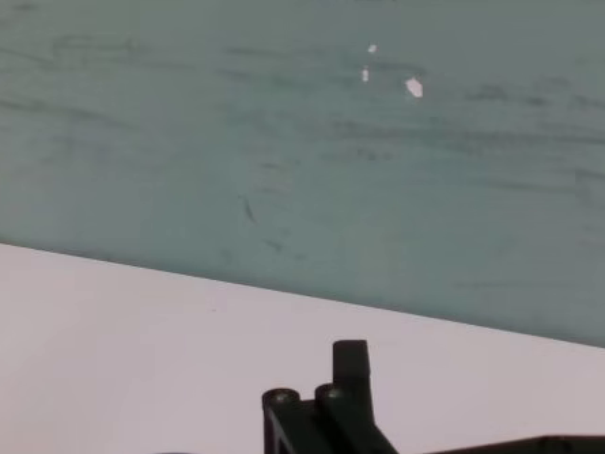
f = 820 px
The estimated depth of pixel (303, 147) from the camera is 44.1 cm.
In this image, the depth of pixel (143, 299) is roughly 48.6 cm.
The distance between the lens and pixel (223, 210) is 48.5 cm.
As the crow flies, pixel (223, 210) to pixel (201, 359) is 10.3 cm.
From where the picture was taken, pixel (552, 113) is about 37.0 cm away.
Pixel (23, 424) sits 37.9 cm from the camera.
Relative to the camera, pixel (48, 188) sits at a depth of 55.2 cm.
